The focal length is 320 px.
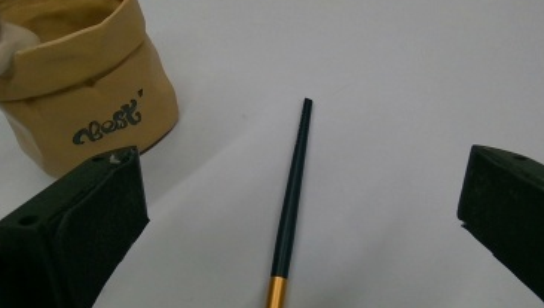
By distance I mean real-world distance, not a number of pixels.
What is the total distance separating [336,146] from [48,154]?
0.144 metres

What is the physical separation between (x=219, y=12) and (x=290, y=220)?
0.191m

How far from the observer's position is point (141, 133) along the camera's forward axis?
0.175m

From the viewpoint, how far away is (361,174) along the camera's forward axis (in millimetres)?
170

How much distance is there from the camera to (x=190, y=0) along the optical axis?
0.906 feet

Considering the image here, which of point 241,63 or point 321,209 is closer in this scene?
point 321,209

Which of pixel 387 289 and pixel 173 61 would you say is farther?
pixel 173 61

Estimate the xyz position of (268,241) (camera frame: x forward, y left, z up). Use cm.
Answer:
(15.2, 0.2, -4.1)

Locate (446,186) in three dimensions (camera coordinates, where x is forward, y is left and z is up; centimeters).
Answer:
(16.3, -9.0, -1.7)

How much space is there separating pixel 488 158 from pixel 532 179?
0.011 meters

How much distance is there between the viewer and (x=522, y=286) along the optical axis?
5.27 inches

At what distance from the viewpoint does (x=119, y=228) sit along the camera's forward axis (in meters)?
0.074

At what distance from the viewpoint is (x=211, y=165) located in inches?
7.03

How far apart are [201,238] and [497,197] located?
12.3 cm

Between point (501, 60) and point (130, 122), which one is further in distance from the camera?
point (501, 60)

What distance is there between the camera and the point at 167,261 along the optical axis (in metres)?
0.150

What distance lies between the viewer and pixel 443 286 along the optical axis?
0.446ft

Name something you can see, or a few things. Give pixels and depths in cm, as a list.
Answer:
- tan sack-shaped pot (76,90): 13.8 cm
